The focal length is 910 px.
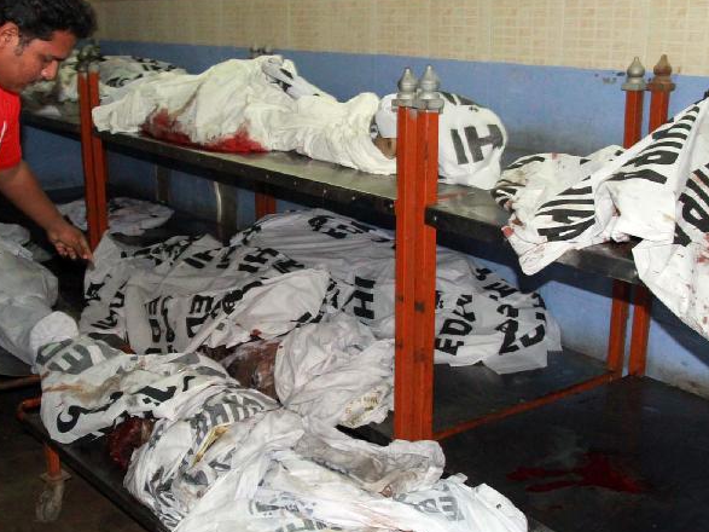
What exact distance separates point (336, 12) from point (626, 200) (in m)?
2.46

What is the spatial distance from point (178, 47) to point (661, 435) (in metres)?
3.60

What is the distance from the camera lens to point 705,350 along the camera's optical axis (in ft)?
9.75

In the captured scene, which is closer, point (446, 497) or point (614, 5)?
point (446, 497)

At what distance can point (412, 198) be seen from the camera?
2440 millimetres

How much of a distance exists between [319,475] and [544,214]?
79 cm

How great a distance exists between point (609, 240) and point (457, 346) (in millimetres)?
1274

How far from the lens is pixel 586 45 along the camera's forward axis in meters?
3.06

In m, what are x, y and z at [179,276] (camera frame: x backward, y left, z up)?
(-3.79, 0.74, -0.04)

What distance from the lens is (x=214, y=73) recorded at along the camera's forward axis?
3756 millimetres

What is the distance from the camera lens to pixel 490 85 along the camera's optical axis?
134 inches

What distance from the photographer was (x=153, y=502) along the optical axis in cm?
228

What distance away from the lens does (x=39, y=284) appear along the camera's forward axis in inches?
157

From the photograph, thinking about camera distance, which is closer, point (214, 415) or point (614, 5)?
point (214, 415)

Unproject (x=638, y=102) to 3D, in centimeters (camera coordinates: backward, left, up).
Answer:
(-283, -87, 50)

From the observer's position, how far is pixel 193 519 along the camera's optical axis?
2057 millimetres

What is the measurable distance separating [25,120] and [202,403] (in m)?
2.87

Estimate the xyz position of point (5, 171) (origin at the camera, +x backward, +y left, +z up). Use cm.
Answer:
(-253, 99, 27)

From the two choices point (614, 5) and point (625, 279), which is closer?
point (625, 279)

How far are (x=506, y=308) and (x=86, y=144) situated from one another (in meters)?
2.12

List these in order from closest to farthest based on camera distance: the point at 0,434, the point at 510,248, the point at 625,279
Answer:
1. the point at 625,279
2. the point at 510,248
3. the point at 0,434

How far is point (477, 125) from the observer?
271 centimetres

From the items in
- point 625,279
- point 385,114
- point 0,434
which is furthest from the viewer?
point 0,434
